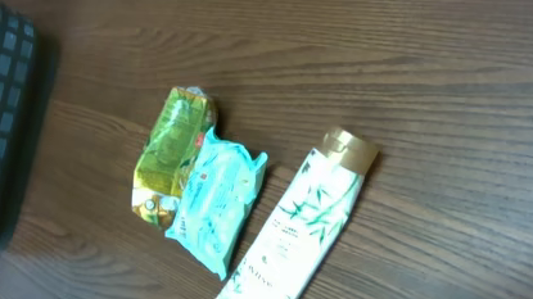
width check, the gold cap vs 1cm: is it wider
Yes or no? Yes
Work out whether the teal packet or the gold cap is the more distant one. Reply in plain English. My answer is the teal packet.
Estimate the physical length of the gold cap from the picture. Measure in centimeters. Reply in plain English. I'd guess 4.3cm.
